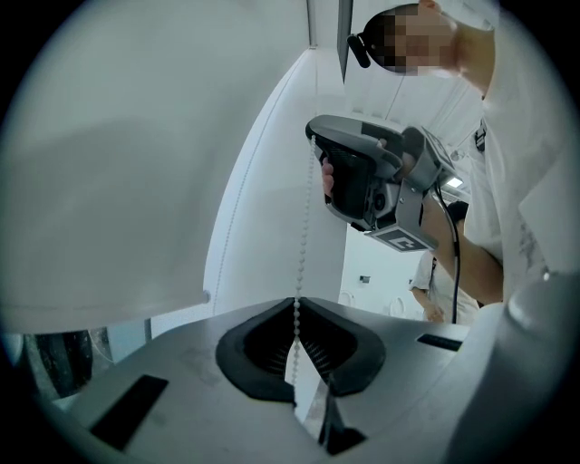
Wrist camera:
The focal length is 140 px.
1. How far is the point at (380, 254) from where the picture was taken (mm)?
It's about 2335 mm away.
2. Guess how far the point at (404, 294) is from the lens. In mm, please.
Its depth is about 2003 mm.
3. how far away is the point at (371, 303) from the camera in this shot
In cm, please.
It's 206.4 cm away.
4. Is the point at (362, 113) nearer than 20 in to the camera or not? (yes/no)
no
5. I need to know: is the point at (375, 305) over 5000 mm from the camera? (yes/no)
no
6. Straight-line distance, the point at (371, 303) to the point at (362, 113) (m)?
Approximately 2.821 m.
